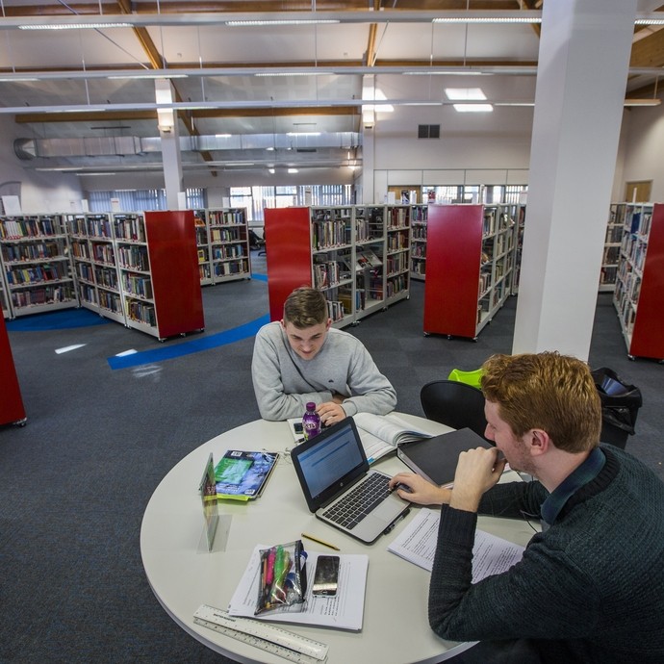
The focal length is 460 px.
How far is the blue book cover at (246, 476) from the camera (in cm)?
171.5
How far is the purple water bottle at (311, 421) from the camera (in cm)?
186.9
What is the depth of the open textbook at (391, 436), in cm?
188.1
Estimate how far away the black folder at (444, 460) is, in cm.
173.4
